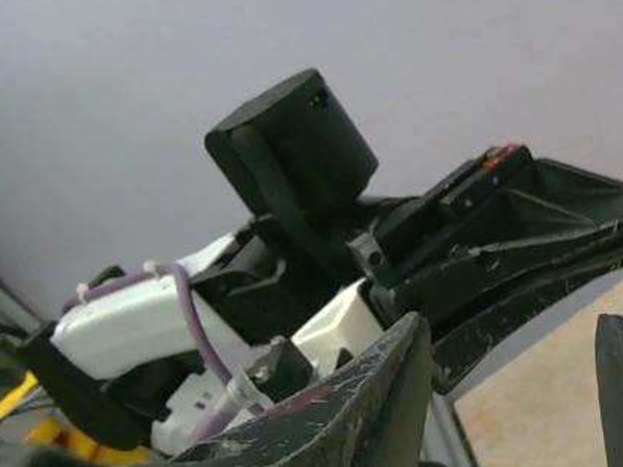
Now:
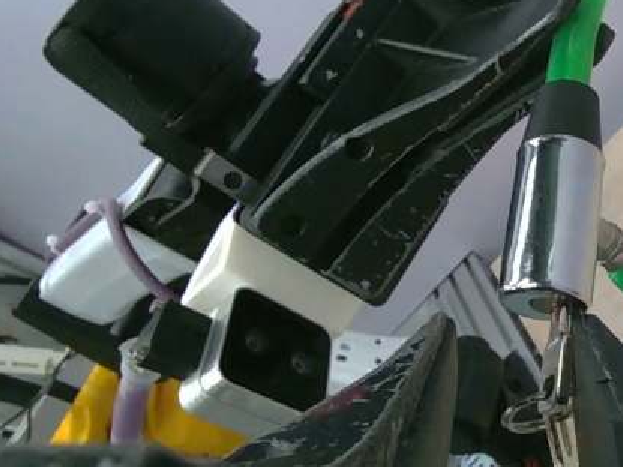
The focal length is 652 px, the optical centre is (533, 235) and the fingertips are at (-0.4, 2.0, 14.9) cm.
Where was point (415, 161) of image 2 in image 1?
[520, 282]
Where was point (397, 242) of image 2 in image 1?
[482, 343]
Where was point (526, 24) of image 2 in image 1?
out of view
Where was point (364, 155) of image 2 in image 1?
[489, 266]
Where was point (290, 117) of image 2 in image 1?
[421, 226]
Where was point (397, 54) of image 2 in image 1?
[518, 202]
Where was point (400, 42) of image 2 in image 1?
[527, 195]
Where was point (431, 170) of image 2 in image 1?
[531, 292]
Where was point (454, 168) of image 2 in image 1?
[548, 295]
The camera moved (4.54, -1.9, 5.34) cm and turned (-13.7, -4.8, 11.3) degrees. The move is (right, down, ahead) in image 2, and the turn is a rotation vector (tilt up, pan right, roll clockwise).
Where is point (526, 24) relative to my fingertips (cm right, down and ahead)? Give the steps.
Same point in image 1: out of view, so can't triangulate
Depth ≈ 18.3 cm
Right of the camera = (x − centre x) × depth / focal length = (526 − 533) × 18.3 / 652 = -0.2 cm
Down from the camera = (y − centre y) × depth / focal length = (24 − 235) × 18.3 / 652 = -5.9 cm
From the fingertips = (right, down, depth) − fingertips = (-0.2, -5.9, 18.3) − (-0.4, 2.0, 14.9) = (0.2, -7.9, 3.4) cm
Would closing now pinch that exact spot? no
